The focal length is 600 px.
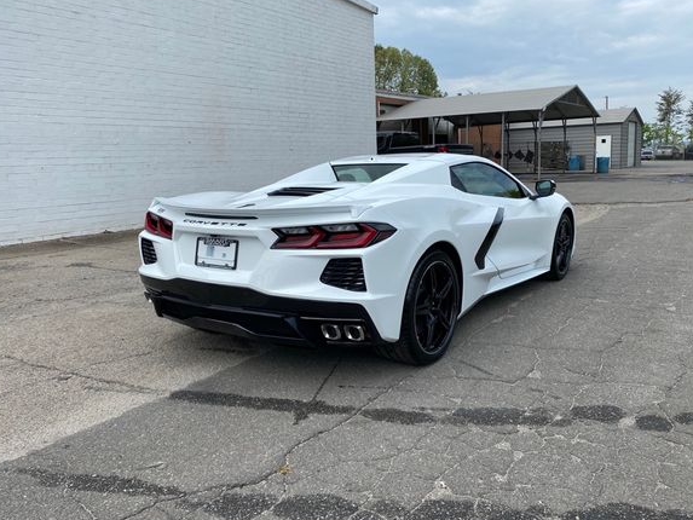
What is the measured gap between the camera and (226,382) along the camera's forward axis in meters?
3.97

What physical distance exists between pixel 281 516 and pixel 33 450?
1.50 meters

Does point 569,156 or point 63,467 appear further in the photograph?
point 569,156

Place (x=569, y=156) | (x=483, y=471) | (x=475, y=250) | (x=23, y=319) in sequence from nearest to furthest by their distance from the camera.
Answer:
1. (x=483, y=471)
2. (x=475, y=250)
3. (x=23, y=319)
4. (x=569, y=156)

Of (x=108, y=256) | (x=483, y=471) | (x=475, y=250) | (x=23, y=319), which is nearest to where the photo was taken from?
(x=483, y=471)

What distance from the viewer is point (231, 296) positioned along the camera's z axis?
12.2 feet

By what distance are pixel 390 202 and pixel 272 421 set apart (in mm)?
1476

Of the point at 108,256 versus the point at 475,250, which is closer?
the point at 475,250

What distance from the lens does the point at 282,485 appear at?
277 cm

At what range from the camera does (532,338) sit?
15.5ft

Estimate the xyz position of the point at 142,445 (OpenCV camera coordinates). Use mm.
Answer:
(-1067, 970, 3175)

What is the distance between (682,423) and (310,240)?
2.29 meters

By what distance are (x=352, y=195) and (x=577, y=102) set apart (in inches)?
1149

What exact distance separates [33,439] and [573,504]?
276 cm

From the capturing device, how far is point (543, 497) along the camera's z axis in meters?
2.61

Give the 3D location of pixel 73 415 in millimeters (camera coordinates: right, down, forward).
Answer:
(-1602, 911, 3571)

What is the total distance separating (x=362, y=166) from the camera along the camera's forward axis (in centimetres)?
514

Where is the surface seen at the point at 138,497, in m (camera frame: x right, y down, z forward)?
(-0.92, 1.05, 2.70)

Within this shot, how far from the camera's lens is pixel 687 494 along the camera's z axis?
2600 mm

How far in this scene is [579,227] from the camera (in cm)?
1140

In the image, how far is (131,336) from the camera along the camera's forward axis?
5039 mm

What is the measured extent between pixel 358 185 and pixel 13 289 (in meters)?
4.71

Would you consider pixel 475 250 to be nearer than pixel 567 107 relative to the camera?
Yes
